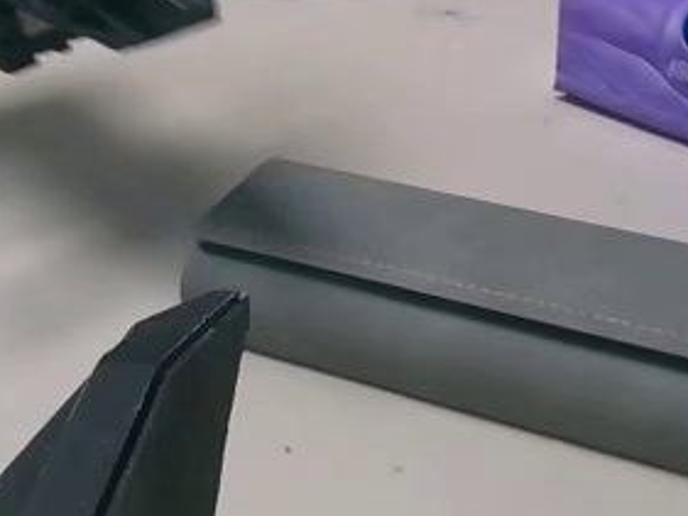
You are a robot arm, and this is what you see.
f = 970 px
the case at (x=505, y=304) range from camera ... 22.6 cm
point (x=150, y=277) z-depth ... 28.9 cm
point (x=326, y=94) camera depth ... 37.8 cm
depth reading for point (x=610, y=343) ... 21.7 cm
